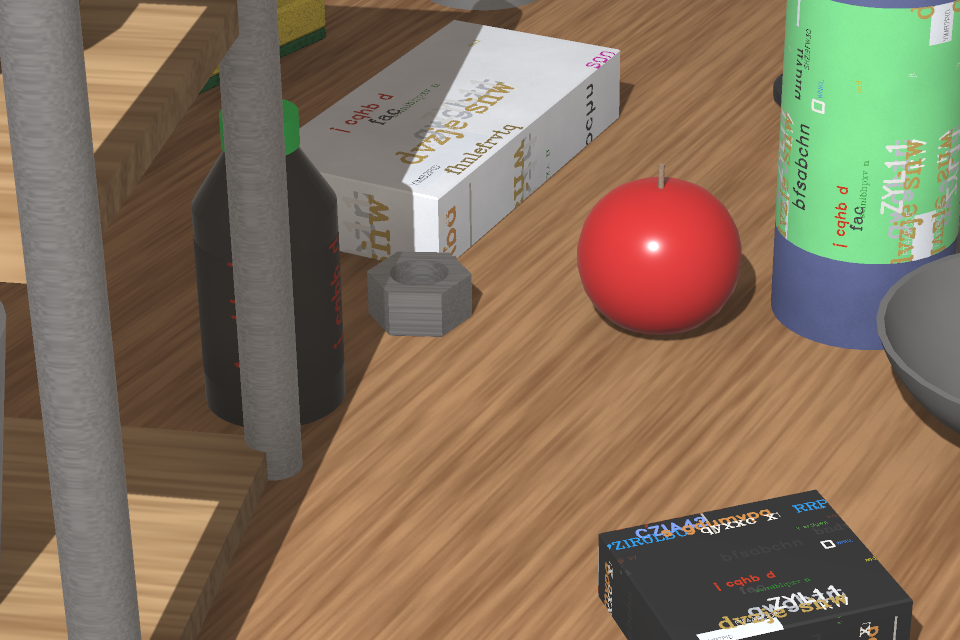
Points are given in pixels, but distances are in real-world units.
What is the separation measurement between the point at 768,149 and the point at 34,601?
0.490 m

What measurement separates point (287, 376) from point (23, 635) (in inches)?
5.76

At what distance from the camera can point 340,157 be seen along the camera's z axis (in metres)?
1.057

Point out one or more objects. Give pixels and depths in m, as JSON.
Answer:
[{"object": "box", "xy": [458, 135], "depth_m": 1.077}]

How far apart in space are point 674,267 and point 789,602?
0.212 metres

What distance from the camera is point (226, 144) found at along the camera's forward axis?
83.0 centimetres

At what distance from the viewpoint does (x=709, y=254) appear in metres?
0.953

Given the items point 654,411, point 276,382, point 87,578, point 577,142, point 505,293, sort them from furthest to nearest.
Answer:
point 577,142 → point 505,293 → point 654,411 → point 276,382 → point 87,578

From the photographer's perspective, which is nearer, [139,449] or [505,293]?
[139,449]

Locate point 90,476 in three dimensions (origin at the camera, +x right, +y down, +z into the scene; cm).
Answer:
(-10.9, 4.4, 66.0)

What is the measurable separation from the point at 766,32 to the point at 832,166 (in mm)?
359

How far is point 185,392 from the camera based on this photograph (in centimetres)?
94.9

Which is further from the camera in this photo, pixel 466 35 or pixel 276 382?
pixel 466 35

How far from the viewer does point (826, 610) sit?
76.6 centimetres

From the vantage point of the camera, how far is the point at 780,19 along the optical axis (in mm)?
1302

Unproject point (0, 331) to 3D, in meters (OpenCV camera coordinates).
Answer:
(-0.153, 0.004, 0.749)

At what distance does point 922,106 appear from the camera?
92.3 centimetres

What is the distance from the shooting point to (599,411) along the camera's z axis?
0.932 m
